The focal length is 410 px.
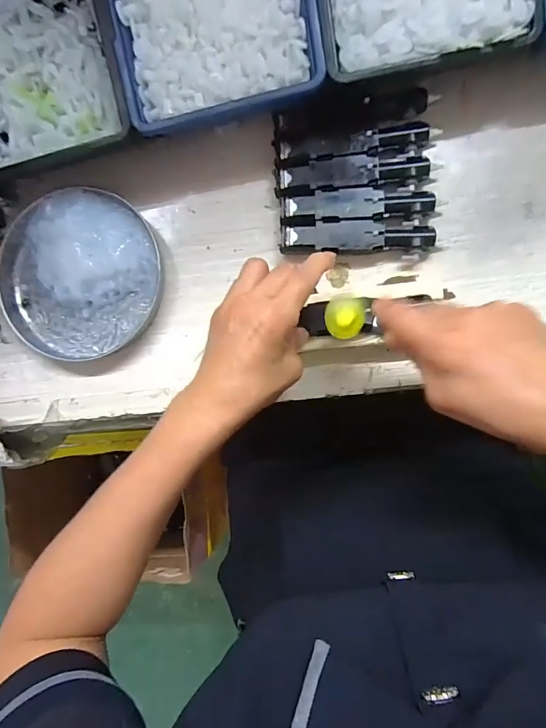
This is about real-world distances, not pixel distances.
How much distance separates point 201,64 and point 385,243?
0.613 ft

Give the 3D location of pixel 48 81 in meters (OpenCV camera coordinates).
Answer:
(-0.187, -0.234, 0.355)

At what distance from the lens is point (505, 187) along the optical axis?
335mm

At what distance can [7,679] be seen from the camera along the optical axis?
22.5cm

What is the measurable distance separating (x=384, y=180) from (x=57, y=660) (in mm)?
400

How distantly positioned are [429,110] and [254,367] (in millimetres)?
268

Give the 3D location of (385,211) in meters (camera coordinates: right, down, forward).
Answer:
(0.088, -0.119, 0.329)

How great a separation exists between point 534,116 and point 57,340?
0.444 metres

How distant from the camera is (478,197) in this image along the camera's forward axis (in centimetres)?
33.9

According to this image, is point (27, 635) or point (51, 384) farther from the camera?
point (51, 384)

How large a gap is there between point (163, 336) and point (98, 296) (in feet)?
0.217

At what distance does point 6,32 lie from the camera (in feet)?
1.117

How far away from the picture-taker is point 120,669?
3.089ft

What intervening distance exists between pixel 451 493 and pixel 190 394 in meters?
0.247

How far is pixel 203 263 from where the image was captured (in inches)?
14.28

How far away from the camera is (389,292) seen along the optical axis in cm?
32.8

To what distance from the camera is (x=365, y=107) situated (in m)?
0.336

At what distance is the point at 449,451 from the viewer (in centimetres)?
36.7

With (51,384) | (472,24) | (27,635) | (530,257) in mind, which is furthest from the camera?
(51,384)

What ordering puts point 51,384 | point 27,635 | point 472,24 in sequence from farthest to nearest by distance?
point 51,384 > point 472,24 > point 27,635

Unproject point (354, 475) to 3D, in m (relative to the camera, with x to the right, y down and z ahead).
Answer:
(0.077, 0.106, 0.384)

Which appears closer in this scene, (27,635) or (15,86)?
(27,635)
